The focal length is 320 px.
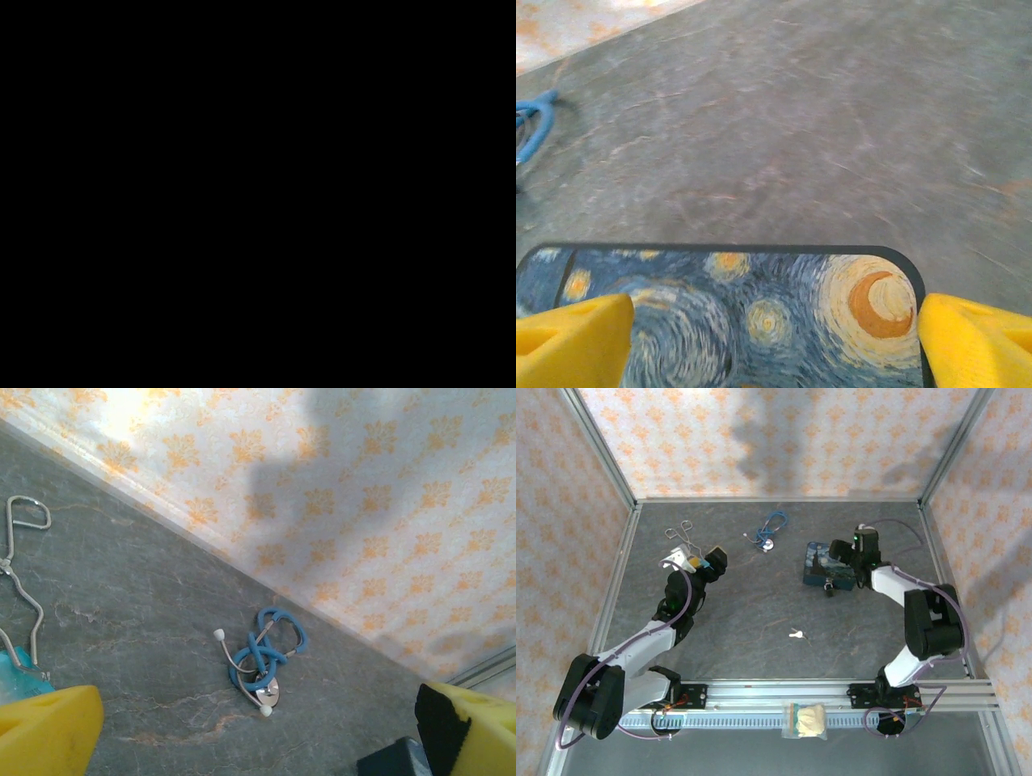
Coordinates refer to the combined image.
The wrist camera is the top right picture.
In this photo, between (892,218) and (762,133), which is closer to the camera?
(892,218)

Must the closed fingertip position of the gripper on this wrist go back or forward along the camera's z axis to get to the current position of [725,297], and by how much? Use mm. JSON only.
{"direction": "forward", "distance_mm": 24}

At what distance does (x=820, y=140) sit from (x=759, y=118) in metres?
0.05

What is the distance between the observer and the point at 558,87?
0.33 m

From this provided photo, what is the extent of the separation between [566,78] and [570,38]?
0.07 m

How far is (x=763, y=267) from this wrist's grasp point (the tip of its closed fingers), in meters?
0.03

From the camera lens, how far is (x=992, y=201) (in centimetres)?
16.8

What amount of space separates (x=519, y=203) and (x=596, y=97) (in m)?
0.12

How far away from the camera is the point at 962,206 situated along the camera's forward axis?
17.1 centimetres

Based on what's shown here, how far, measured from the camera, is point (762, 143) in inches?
8.88

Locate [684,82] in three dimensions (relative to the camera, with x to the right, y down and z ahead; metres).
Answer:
(-0.081, -0.095, 0.274)

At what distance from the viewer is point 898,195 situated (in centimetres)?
18.4

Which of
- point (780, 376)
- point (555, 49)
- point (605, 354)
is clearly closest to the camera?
point (605, 354)

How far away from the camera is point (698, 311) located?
0.386 feet

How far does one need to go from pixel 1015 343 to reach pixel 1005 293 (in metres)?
0.10

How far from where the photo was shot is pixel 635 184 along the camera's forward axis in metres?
0.24

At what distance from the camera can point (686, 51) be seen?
29.1 centimetres

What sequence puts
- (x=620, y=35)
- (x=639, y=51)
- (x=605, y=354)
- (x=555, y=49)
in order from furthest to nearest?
(x=555, y=49) > (x=620, y=35) > (x=639, y=51) > (x=605, y=354)

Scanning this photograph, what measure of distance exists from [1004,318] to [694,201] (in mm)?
188

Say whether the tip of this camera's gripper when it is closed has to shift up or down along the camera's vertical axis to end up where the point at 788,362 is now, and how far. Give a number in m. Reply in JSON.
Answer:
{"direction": "down", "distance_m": 0.022}

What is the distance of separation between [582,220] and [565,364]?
0.21 meters

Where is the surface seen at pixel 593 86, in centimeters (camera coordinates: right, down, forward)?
(-18.3, -10.5, 31.1)

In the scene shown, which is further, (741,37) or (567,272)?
(741,37)

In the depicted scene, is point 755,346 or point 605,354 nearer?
point 605,354

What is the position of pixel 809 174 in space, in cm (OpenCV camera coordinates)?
(2.1, -1.1, 20.6)

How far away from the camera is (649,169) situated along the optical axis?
247mm

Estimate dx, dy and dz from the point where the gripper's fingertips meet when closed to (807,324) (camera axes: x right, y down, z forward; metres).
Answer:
(0.010, 0.010, 0.014)
